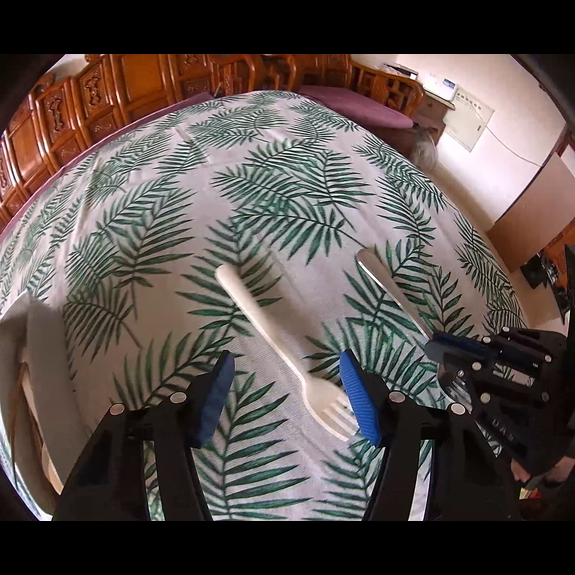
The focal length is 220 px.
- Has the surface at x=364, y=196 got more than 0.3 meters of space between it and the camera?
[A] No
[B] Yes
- A
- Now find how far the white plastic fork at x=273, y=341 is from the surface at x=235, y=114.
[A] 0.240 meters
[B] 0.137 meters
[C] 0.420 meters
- C
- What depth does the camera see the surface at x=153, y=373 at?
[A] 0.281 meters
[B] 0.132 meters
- B
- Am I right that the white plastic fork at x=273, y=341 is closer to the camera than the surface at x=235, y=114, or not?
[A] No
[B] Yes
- B
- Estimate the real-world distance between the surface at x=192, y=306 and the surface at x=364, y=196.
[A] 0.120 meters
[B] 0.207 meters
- B
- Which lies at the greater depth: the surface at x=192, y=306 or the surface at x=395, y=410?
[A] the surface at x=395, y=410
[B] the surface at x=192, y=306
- B
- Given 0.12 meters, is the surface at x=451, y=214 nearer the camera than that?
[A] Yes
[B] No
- B
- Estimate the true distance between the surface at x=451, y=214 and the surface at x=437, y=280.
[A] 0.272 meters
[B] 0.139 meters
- B
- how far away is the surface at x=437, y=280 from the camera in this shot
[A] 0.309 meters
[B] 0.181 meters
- B
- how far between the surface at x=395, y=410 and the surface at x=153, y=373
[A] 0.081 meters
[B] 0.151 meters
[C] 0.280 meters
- B
